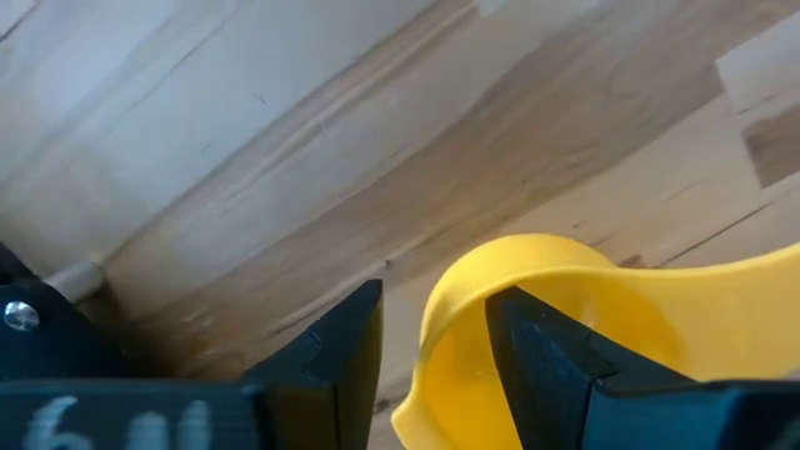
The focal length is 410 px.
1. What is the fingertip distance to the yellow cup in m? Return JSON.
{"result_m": 0.065}
